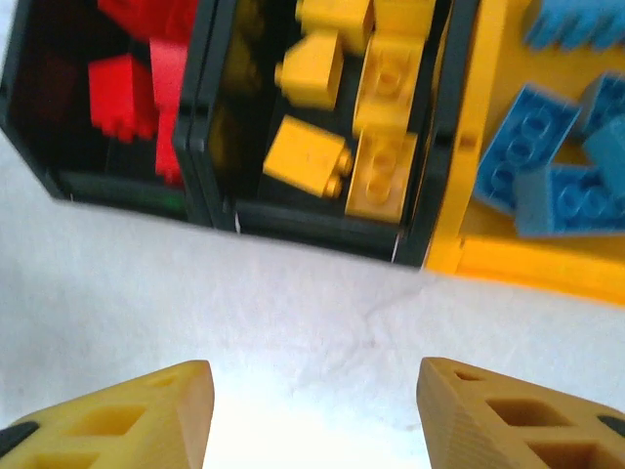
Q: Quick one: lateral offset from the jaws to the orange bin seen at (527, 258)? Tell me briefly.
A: Best guess: 4.1 in to the right.
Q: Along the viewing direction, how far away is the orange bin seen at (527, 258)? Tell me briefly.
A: It's roughly 7.2 in from the lens.
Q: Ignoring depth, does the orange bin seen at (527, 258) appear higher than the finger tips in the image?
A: Yes.
